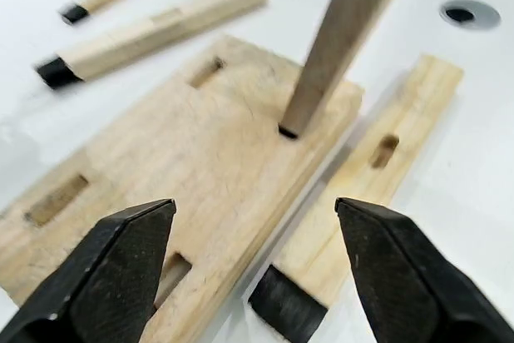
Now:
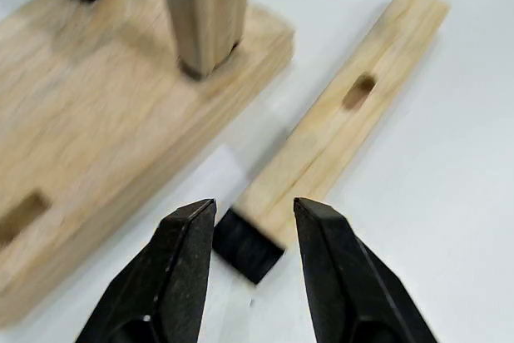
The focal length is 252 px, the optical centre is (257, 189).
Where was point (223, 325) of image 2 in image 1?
out of view
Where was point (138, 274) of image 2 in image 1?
on the gripper
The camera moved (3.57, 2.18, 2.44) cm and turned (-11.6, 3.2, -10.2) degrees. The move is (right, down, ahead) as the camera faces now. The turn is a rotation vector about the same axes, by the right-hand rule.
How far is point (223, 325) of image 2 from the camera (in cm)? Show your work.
In image 1: out of view, so can't triangulate
Depth ≈ 12.9 cm
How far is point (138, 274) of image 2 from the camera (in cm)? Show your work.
In image 1: it moves with the camera, so can't triangulate
Depth ≈ 6.0 cm
